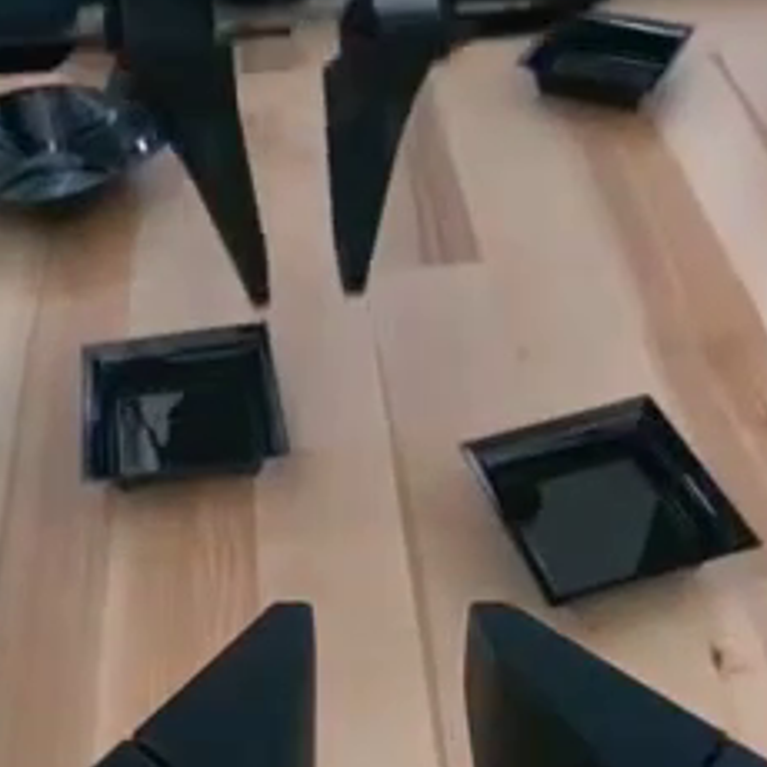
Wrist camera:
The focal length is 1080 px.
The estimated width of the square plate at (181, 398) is 62 mm.
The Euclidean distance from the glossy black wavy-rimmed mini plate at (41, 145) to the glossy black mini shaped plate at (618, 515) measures 281 mm.
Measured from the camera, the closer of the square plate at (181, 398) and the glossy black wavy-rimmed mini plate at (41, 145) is the square plate.
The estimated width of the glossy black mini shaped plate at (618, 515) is 60 mm.
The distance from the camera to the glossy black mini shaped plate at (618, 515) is 309 mm.
